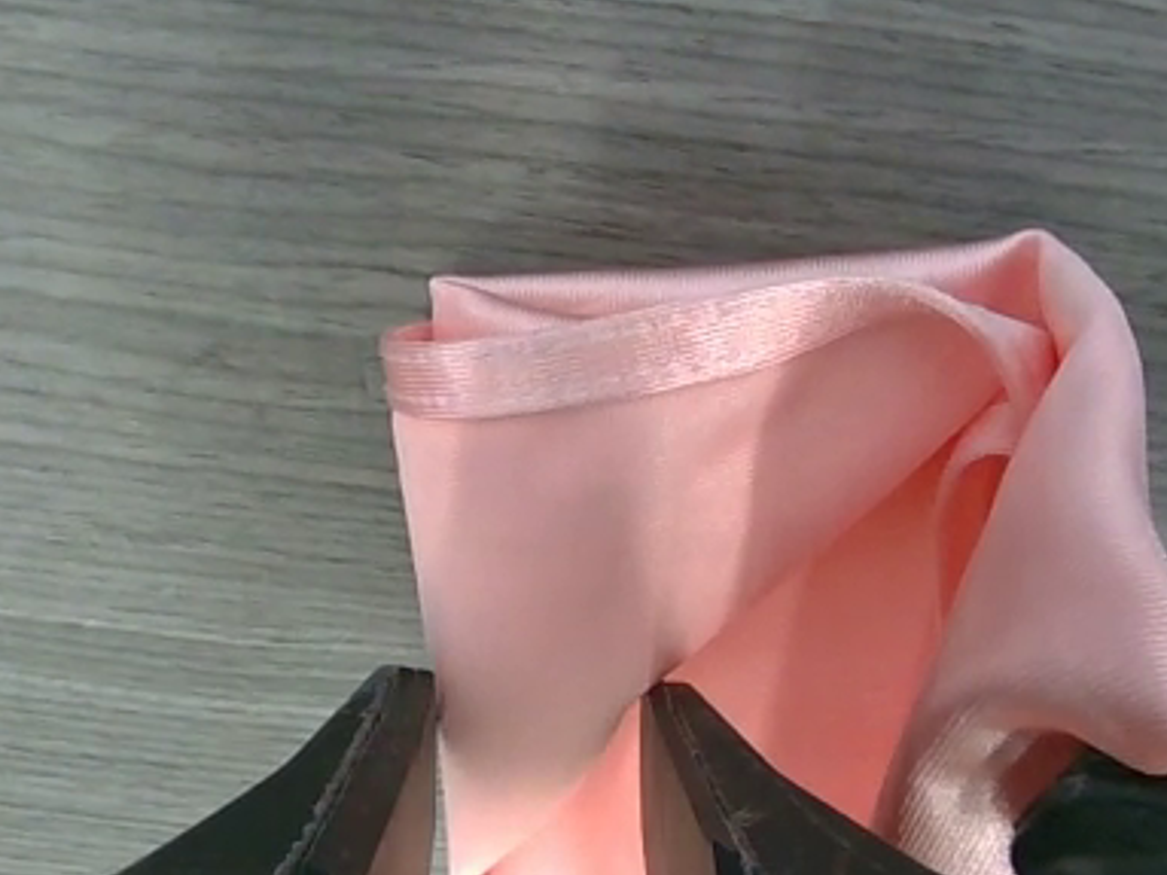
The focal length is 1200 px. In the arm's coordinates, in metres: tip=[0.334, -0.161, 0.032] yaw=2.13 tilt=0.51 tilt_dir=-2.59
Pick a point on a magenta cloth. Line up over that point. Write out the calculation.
Magenta cloth: at (833, 495)
Where the gripper would land: (533, 711)
Offset right in the image ≈ 0.034 m
Offset up in the image ≈ 0.030 m
Image right, in the arm's axes = (cos(yaw), sin(yaw)) = (cos(2.13), sin(2.13)) = (-0.531, 0.848)
Image up, in the arm's axes = (-sin(yaw), cos(yaw)) = (-0.848, -0.531)
Move = offset right × image right + offset up × image up = 0.034 × (-0.531, 0.848) + 0.030 × (-0.848, -0.531) = (-0.043, 0.013) m
Target = tip + move = (0.334, -0.161) + (-0.043, 0.013) = (0.291, -0.148) m
Length of the move = √((-0.043)² + 0.013²) = 0.045 m
Lined up before moving (within 0.02 m)? 0.045 ≥ 0.02, so no
